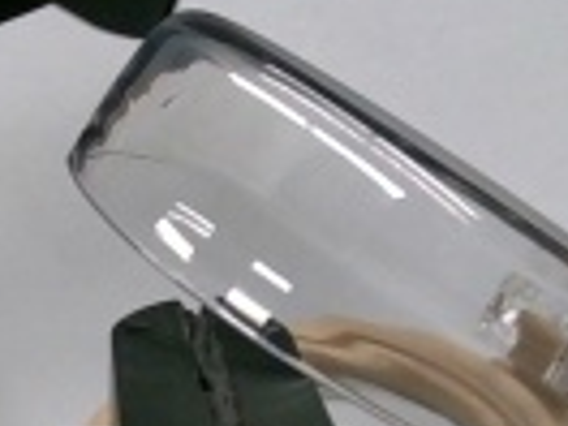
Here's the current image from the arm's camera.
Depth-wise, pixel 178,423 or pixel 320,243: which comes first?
Pixel 178,423.

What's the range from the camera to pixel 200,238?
9.9cm.

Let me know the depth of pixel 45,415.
27.2cm.

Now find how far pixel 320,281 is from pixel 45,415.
19.8cm.

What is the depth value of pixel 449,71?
41.2cm.

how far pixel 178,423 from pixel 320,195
3.8cm.

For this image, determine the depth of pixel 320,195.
11.1cm.

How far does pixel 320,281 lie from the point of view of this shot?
9.8cm.

